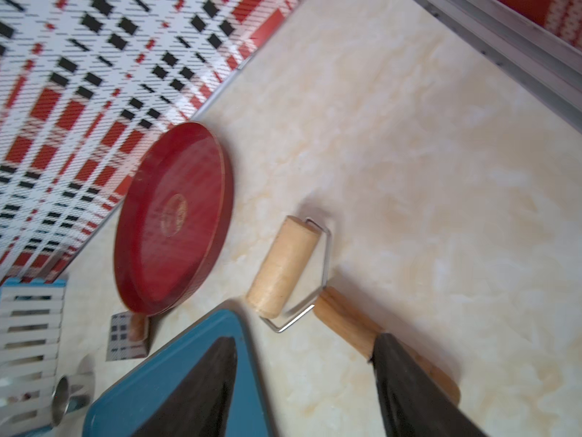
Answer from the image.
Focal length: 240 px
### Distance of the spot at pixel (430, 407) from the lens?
That's 2.5 inches.

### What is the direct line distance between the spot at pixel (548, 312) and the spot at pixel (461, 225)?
Best guess: 2.8 inches.

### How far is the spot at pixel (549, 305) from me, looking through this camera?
About 6.1 inches.

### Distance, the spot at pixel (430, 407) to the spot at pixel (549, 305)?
The distance is about 6.4 inches.

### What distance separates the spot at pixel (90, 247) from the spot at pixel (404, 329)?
approx 28.2 inches

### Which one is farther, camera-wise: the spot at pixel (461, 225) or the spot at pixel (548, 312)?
The spot at pixel (461, 225) is more distant.

